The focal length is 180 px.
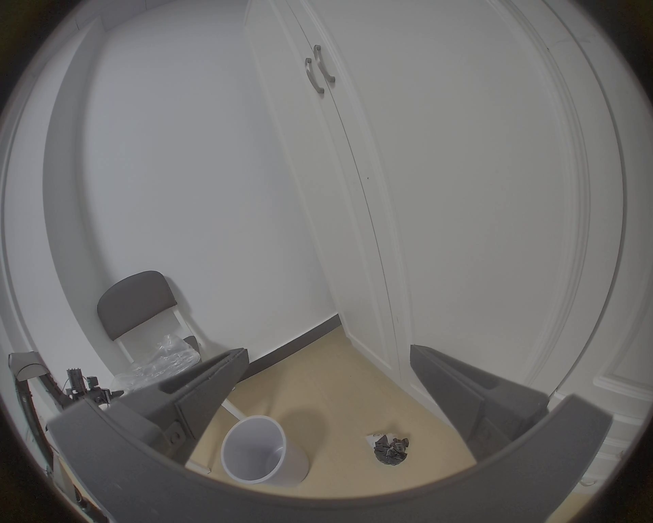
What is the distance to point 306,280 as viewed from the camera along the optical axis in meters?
0.978

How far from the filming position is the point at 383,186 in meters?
0.298

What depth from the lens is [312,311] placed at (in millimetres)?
1028

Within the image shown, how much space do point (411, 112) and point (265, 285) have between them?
87.8 cm

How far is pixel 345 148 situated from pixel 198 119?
83.7cm

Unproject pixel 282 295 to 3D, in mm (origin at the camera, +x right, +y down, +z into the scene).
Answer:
(-237, 176, 926)

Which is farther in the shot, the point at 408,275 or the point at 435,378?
the point at 408,275

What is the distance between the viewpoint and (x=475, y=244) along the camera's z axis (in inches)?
7.73

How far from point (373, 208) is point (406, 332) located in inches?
12.57

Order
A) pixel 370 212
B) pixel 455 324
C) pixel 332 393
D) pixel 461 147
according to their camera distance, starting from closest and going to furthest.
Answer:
pixel 461 147 → pixel 455 324 → pixel 370 212 → pixel 332 393

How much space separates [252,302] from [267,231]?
1.217 ft

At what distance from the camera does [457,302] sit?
10.04 inches

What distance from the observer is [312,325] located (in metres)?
1.042

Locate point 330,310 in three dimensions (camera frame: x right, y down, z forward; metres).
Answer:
(0.025, 0.301, 1.085)

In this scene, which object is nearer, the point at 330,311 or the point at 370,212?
the point at 370,212

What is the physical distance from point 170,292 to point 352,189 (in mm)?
848

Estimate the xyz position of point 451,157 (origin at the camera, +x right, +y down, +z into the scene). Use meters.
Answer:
(0.159, -0.133, 0.174)

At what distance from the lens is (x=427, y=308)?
0.323 meters

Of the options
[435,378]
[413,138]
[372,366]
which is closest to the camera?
[435,378]

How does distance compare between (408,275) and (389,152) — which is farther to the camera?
(408,275)

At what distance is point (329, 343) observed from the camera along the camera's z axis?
3.326 ft

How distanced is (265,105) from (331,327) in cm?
135.5

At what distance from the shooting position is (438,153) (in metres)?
0.186
